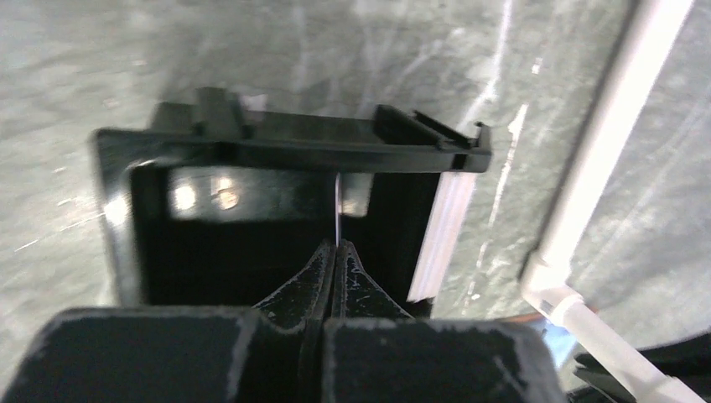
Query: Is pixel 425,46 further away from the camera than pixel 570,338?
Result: nope
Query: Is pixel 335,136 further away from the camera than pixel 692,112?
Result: nope
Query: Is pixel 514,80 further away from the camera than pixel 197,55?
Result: yep
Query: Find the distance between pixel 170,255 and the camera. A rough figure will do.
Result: ~0.20 m
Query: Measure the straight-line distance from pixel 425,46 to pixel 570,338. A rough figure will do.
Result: ~0.41 m
